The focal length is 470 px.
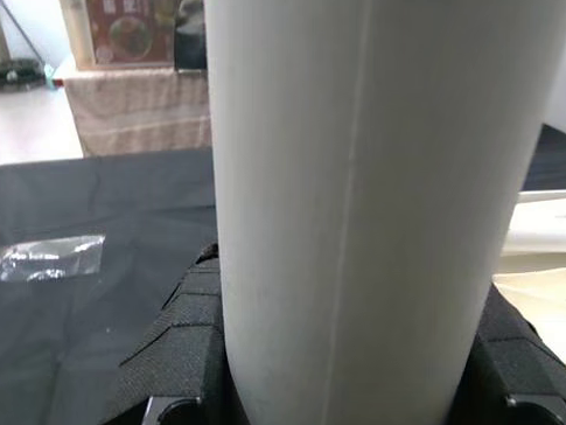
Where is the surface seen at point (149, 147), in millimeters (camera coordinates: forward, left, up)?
(1068, 303, 148)

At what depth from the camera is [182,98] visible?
3.344 ft

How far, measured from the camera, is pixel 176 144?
3.527ft

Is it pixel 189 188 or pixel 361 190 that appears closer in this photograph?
pixel 361 190

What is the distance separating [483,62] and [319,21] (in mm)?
17

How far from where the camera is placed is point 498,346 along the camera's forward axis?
6.6 centimetres

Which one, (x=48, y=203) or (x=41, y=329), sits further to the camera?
(x=48, y=203)

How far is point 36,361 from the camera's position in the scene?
13.05 inches

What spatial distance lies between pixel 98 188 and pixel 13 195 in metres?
0.09

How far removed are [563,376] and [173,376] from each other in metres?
0.05

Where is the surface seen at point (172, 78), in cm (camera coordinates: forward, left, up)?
(99.2, 23.5, 28.4)

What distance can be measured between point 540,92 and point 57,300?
1.314ft

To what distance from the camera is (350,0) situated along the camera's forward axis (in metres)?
0.04

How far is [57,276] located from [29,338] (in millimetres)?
70

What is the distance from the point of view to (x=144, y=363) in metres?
0.06

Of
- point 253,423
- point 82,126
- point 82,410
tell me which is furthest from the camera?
point 82,126

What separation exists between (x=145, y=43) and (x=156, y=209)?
605mm

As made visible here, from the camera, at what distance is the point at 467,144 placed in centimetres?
5.0

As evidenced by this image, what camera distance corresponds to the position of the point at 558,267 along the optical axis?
40.3 centimetres

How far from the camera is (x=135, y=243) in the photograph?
446mm

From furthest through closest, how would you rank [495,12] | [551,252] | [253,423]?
[551,252], [253,423], [495,12]

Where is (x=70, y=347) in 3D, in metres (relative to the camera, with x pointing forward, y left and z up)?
(0.341, 0.155, -0.098)

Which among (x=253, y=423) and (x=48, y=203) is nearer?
(x=253, y=423)
